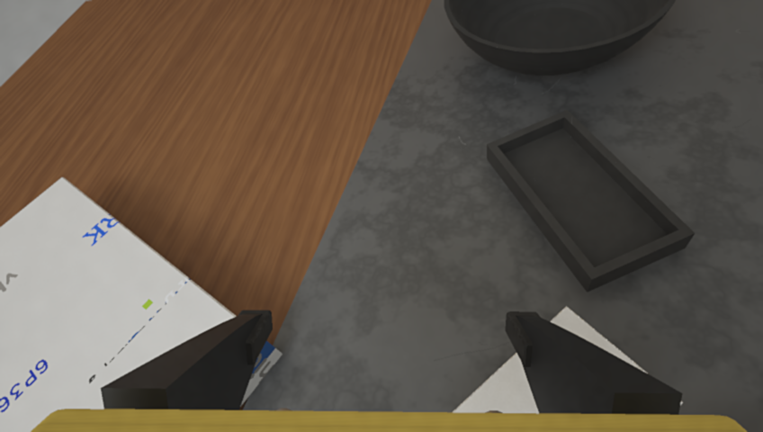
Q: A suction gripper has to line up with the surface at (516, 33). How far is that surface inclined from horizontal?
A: about 0 degrees
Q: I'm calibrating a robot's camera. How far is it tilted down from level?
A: about 52 degrees
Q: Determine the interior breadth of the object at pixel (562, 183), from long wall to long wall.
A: about 39 millimetres
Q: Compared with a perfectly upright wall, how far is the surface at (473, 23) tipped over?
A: about 43 degrees
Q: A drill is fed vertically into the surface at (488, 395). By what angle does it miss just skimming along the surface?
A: about 90 degrees
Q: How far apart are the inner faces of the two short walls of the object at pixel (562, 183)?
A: about 81 millimetres
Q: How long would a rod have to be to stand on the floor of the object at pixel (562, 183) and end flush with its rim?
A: about 8 millimetres
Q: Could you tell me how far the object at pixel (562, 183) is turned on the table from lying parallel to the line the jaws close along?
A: about 69 degrees
